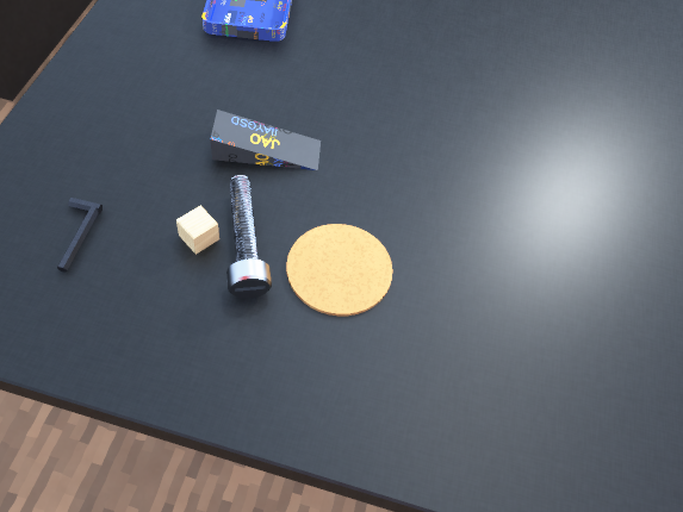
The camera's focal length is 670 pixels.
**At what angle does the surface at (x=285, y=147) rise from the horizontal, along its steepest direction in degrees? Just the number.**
16

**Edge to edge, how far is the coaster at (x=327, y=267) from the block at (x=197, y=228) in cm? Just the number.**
6.7

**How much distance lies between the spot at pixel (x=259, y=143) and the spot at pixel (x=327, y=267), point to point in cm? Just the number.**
15.4

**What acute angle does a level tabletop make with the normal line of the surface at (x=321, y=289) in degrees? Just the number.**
90

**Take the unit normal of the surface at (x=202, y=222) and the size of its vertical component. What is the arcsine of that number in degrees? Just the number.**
90

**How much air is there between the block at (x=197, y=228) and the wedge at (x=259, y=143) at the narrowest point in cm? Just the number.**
7.9

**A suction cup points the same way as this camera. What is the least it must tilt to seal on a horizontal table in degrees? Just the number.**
34

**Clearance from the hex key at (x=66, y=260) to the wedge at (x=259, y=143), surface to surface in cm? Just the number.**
11.8

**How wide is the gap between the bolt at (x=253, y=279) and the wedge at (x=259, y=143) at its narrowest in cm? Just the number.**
3.8

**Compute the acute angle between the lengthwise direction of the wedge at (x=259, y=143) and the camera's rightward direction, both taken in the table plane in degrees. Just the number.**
4

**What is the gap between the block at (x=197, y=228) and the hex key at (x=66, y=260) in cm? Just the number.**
8.0

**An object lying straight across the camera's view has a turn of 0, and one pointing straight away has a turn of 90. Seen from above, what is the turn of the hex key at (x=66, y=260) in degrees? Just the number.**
78

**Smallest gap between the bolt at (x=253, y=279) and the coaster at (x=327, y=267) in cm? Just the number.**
2.0

